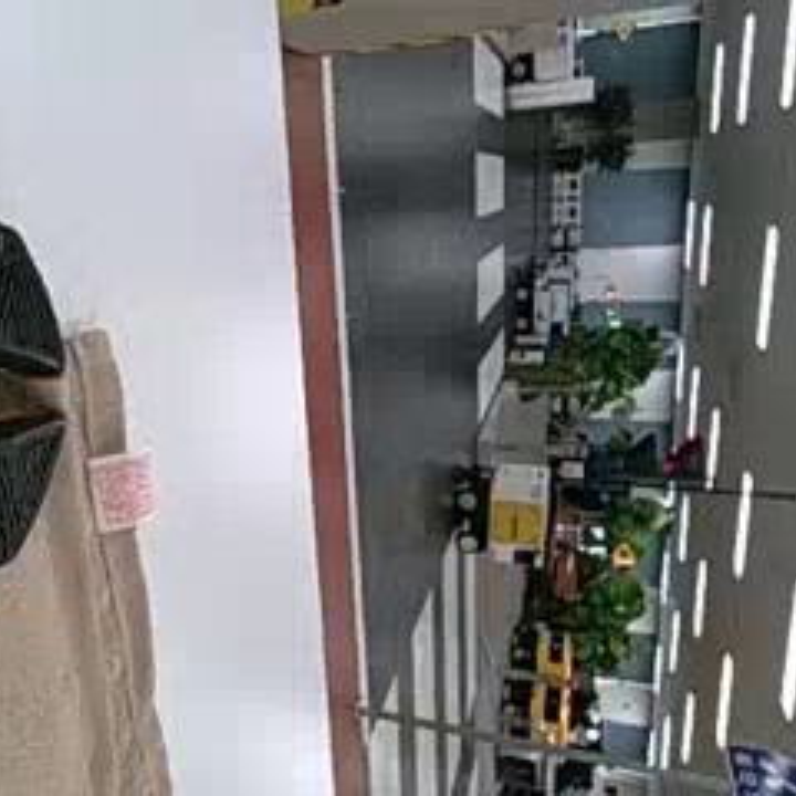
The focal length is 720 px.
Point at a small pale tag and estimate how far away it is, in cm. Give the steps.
Location: (121, 472)
Opposite edges: (118, 455), (127, 528)
Size in pixels = √((127 - 118)² + (528 - 455)²) = 74 px
True size ≈ 2.6 cm
Depth = focal length · true size / size in pixels = 720 · 2.6 / 74 = 25.3 cm
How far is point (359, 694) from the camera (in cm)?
339.2
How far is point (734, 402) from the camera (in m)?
8.903
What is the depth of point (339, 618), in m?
3.210
